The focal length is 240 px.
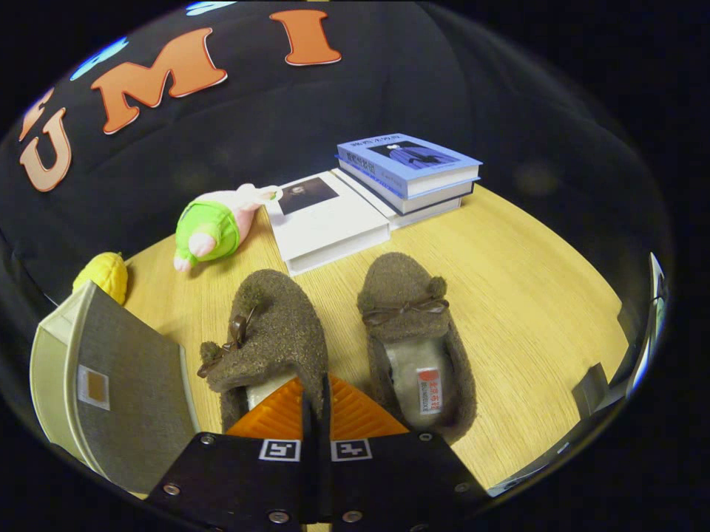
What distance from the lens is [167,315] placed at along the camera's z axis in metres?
0.300

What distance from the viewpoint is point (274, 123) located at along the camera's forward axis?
498mm

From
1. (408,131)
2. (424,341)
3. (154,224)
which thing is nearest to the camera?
(424,341)

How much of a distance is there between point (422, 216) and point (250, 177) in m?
0.471

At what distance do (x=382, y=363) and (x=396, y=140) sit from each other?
472mm

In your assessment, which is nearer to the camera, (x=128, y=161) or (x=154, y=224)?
(x=128, y=161)

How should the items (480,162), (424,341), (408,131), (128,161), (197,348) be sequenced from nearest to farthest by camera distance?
(424,341) < (197,348) < (480,162) < (128,161) < (408,131)

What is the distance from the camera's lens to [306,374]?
0.121 metres

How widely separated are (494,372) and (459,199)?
31.5 centimetres

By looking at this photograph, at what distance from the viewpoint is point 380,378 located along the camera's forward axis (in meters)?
0.153

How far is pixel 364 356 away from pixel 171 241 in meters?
0.550

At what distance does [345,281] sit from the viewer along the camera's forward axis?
0.312 metres

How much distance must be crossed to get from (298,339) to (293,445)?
82 mm

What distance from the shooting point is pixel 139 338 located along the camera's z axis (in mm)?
171

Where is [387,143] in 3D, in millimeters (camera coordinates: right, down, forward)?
(75, -279, 426)

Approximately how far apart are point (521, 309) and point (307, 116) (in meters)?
0.660

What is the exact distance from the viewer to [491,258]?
30.3 cm

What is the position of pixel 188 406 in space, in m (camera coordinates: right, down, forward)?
(-0.182, 0.186, 0.182)

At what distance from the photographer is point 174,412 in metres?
0.151

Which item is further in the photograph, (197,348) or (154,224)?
(154,224)

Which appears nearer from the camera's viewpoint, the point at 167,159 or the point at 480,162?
the point at 480,162

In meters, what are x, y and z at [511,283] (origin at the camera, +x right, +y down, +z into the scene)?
(0.205, 0.023, 0.268)

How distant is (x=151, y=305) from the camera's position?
0.319 metres
